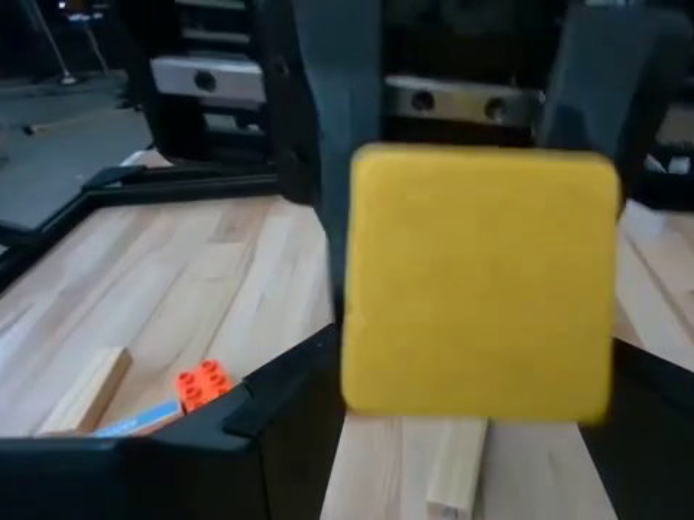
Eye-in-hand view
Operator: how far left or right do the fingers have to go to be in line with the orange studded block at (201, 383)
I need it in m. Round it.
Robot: left: 0.15 m
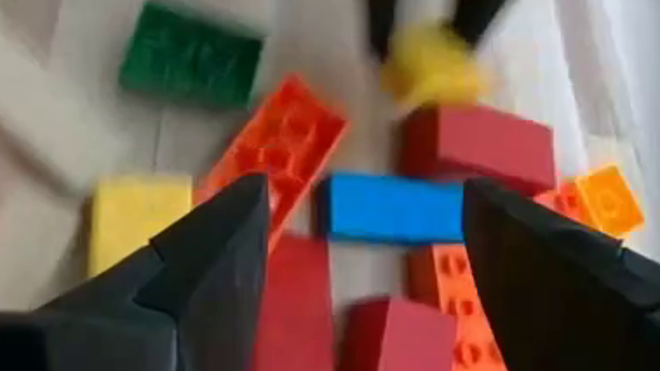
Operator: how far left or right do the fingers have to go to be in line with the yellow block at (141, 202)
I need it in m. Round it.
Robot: left: 0.07 m
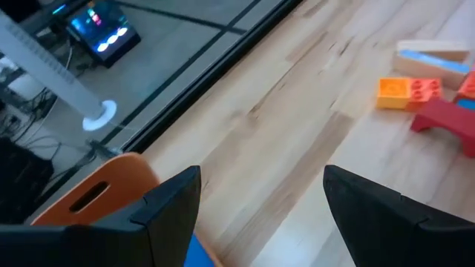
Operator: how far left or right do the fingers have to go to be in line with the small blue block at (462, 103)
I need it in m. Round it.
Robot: right: 0.23 m
